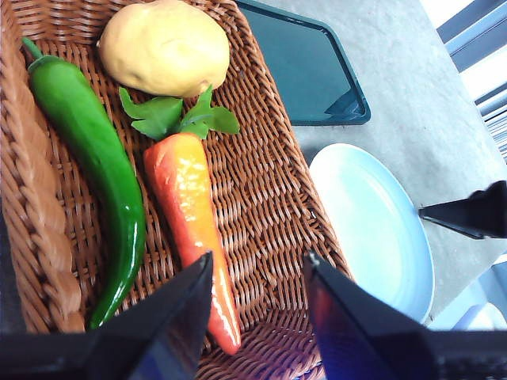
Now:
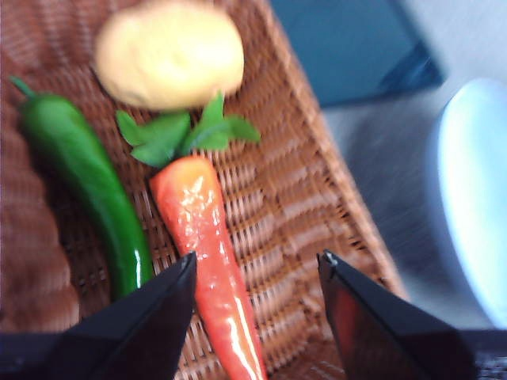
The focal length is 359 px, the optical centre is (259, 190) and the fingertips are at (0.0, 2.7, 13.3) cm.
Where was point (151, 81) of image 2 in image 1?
[156, 62]
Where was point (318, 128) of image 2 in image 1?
[287, 127]
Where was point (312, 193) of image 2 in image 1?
[278, 182]
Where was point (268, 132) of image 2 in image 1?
[242, 129]
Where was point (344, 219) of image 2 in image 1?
[304, 204]
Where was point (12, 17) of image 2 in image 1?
out of view
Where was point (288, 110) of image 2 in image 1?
[262, 110]
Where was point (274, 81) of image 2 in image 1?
[251, 85]
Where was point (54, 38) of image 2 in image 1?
[57, 16]
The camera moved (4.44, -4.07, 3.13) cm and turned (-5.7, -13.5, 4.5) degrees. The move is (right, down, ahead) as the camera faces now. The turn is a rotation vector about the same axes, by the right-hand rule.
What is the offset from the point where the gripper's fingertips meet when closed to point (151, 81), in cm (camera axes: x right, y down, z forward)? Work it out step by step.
Same point in image 1: (156, 62)
Lens distortion: small
With the camera's turn undone = (156, 62) rotated by (5.7, 13.5, -4.5) degrees = (230, 32)
Shift in x = 230 − 151 = 79 px
Pixels from centre = 230 − 259 = -29 px
Depth = (focal length × move right − pixels from centre × move ahead) / shift = (359 × 4.44 − (-29) × 3.13) / 79 = (1593.96 − (-90.77)) / 79 = 1684.73 / 79 = 21.3 cm
Right of the camera = (x − centre x) × depth / focal length = (151 − 259) × 21.3 / 359 = -6.4 cm
Down from the camera = (y − centre y) × depth / focal length = (81 − 190) × 21.3 / 359 = -6.5 cm
From the fingertips = (right, down, depth) − fingertips = (-6.4, -6.5, 21.3) − (0.0, 2.7, 13.3) = (-6.4, -9.2, 8.0) cm
If I closed now, would that point be between the fingertips? no
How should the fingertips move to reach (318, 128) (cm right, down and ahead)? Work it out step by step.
Same point in image 1: (287, 127)
Lens distortion: small
With the camera's turn undone = (287, 127) rotated by (5.7, 13.5, -4.5) degrees = (370, 80)
Shift in x = 370 − 318 = 52 px
Pixels from centre = 370 − 259 = 111 px
Depth = (focal length × move right − pixels from centre × move ahead) / shift = (359 × 4.44 − 111 × 3.13) / 52 = (1593.96 − 347.43) / 52 = 1246.53 / 52 = 24.0 cm
Right of the camera = (x − centre x) × depth / focal length = (318 − 259) × 24.0 / 359 = 3.9 cm
Down from the camera = (y − centre y) × depth / focal length = (128 − 190) × 24.0 / 359 = -4.1 cm
From the fingertips = (right, down, depth) − fingertips = (3.9, -4.1, 24.0) − (0.0, 2.7, 13.3) = (3.9, -6.8, 10.7) cm
If I closed now, would that point be between the fingertips? no
